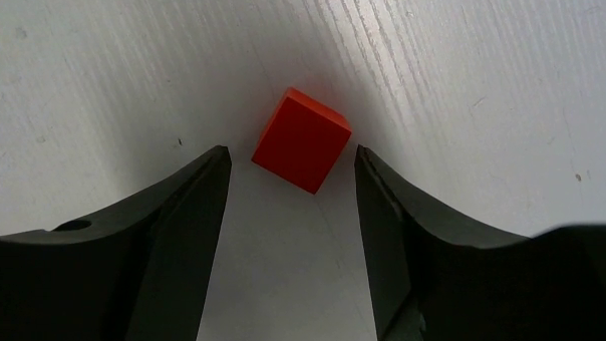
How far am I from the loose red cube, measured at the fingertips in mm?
Something like 21mm.
